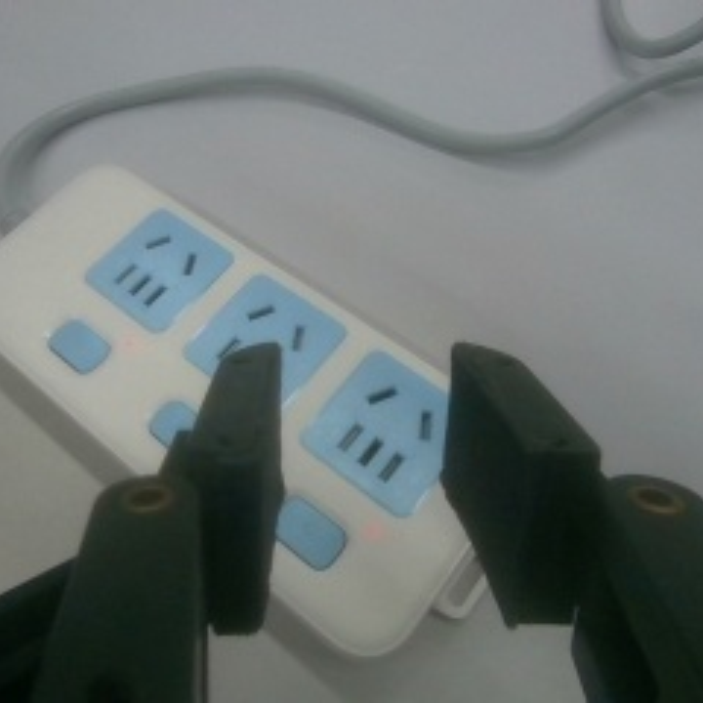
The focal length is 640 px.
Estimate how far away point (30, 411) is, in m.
0.204
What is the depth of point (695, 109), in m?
0.250
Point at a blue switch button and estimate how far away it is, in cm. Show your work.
Pixel: (309, 534)
Edges: (295, 551), (324, 514)
Size in pixels = √((324 − 295)² + (551 − 514)²) = 47 px
Real size ≈ 1.1 cm
Depth = focal length × real size ÷ size in pixels = 640 × 1.1 ÷ 47 = 15.0 cm
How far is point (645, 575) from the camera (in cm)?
5.9
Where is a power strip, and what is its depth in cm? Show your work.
Pixel: (118, 294)
Edges: (43, 208), (479, 591)
Size in pixels = √((479 − 43)² + (591 − 208)²) = 580 px
Real size ≈ 17.4 cm
Depth = focal length × real size ÷ size in pixels = 640 × 17.4 ÷ 580 = 19.2 cm
